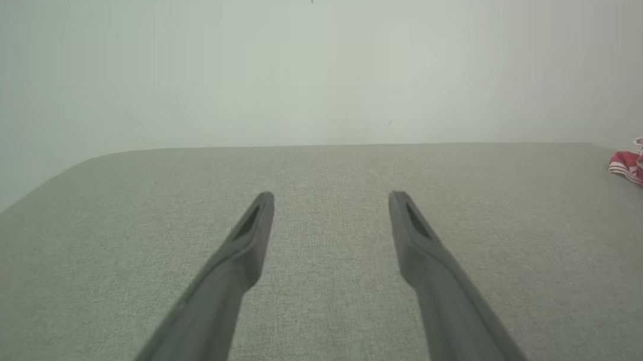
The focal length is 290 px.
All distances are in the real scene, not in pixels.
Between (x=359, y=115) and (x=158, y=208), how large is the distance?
1.602 feet

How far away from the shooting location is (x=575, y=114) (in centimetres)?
72.3

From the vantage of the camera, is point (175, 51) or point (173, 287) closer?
point (173, 287)

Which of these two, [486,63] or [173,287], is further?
[486,63]

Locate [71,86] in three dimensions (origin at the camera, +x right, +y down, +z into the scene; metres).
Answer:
(-0.541, -0.205, 0.617)

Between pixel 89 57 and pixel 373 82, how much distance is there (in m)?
0.61

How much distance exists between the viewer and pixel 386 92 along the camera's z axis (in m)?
0.67

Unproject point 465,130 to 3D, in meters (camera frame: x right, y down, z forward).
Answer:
(0.365, -0.126, 0.722)

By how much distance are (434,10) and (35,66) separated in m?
0.85

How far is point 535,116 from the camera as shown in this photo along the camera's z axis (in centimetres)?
71.9

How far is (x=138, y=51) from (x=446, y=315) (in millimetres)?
736

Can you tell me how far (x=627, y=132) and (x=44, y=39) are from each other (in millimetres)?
1453

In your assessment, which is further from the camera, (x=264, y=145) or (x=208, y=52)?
(x=264, y=145)

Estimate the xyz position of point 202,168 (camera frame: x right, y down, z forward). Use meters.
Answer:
(-0.175, -0.017, 0.427)

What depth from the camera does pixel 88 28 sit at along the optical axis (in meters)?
0.57

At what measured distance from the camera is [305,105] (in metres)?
0.67

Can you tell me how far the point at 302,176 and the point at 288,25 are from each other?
0.37 m

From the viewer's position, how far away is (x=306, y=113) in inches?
26.63

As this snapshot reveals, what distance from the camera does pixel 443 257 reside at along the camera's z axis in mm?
76

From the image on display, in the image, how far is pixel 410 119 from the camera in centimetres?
70.0

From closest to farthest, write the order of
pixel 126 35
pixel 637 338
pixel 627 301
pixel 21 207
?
pixel 637 338 → pixel 627 301 → pixel 21 207 → pixel 126 35

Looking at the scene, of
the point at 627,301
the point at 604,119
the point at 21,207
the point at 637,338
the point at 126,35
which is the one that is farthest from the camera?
the point at 604,119

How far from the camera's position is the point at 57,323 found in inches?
8.02
